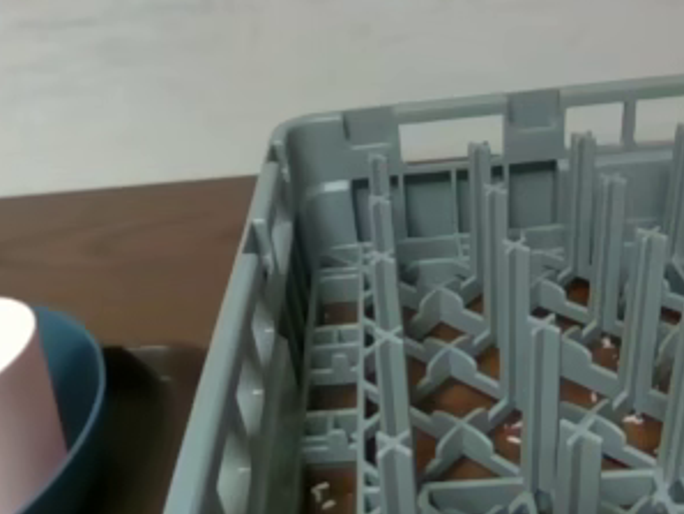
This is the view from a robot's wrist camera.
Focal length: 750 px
Report the depth value at the rack located at (300, 171). Reply in plain English.
Answer: The z-distance from the camera to the rack located at (300, 171) is 43.6 centimeters.
I want to know how far the spot at pixel (549, 310) is from the camera. Reply in plain English.
Answer: Looking through the camera, the spot at pixel (549, 310) is about 41.0 centimeters away.
Tell me how far it is between the rack located at (300, 171) and the spot at pixel (574, 8). Reply in plain English.
Answer: The actual distance between the rack located at (300, 171) and the spot at pixel (574, 8) is close to 25.9 centimeters.
When you look at this picture and think about how far things are from the camera, which would you say is nearer, the spot at pixel (86, 466) or the spot at pixel (574, 8)? Reply in plain English.
Answer: Between the spot at pixel (86, 466) and the spot at pixel (574, 8), the lens is nearest to the spot at pixel (86, 466).
Estimate the real-world distance between the spot at pixel (549, 310) and the spot at pixel (295, 19). Reply in plain English.
Answer: From the spot at pixel (549, 310) to the spot at pixel (295, 19) it is 29.9 centimeters.
